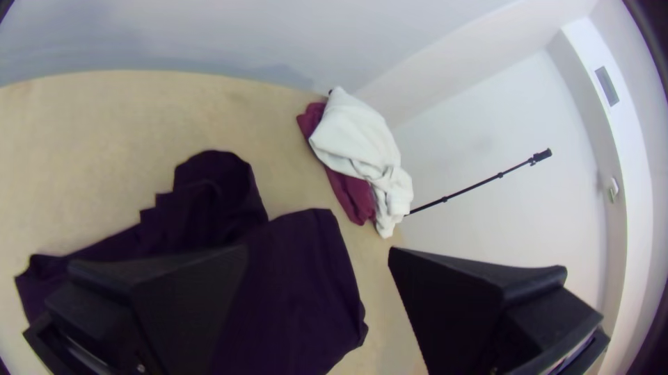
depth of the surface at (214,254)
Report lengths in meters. 0.078 m.
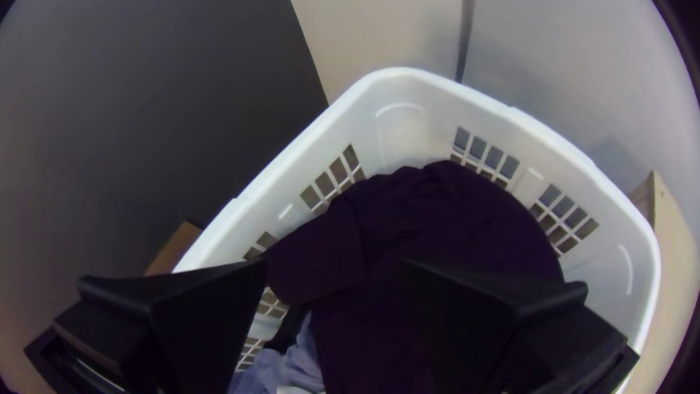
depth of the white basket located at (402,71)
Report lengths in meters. 0.247 m.
